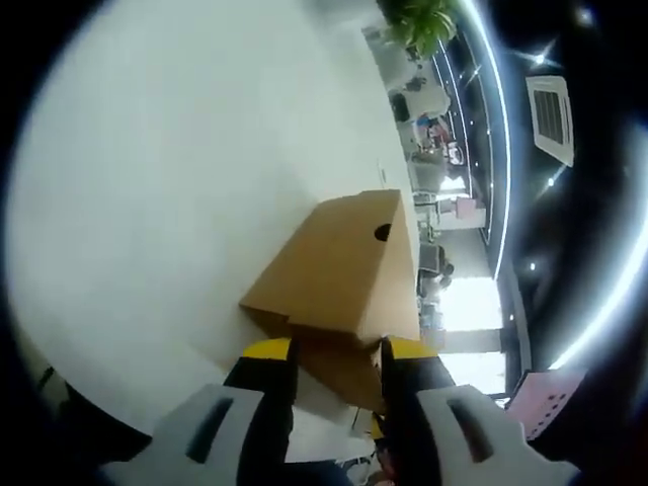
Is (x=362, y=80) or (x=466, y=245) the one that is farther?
(x=466, y=245)

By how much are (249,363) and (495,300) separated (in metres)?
5.190

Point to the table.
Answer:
(152, 181)

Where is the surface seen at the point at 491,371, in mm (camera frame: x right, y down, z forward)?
(3015, 2406, 2778)

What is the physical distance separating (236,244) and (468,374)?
15.010 ft

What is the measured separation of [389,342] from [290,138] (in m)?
0.201

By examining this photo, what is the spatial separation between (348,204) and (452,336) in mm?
4551

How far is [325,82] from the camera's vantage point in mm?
268

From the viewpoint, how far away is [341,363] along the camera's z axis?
125mm

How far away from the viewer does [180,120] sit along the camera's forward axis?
0.302ft

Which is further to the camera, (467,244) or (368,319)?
(467,244)

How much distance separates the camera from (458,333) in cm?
359.7

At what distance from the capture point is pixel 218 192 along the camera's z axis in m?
0.126

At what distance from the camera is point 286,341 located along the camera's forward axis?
3.89 inches

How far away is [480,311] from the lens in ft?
12.086

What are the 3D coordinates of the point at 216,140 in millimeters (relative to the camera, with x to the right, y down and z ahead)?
(-84, -75, 121)

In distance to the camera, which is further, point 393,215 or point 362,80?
point 362,80

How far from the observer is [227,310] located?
12.8 centimetres
